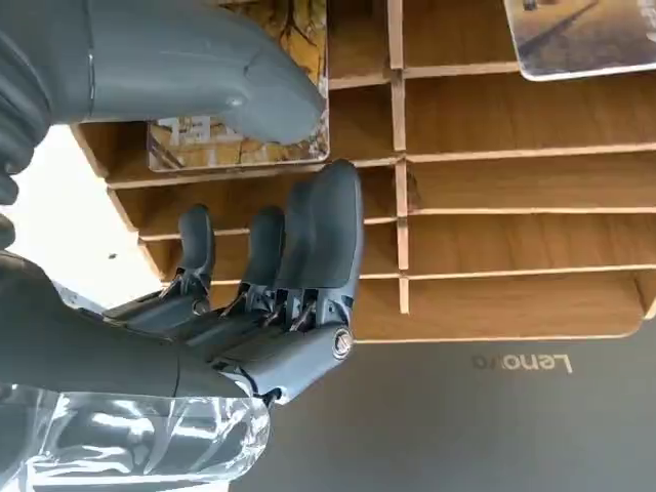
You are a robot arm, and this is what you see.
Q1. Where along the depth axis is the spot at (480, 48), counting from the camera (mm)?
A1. 126

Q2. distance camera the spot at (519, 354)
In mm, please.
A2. 286

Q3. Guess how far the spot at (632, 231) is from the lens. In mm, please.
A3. 172

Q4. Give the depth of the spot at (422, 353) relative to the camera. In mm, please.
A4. 292

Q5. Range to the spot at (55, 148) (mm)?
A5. 288

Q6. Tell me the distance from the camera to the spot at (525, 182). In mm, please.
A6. 158

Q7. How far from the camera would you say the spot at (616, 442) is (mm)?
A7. 250

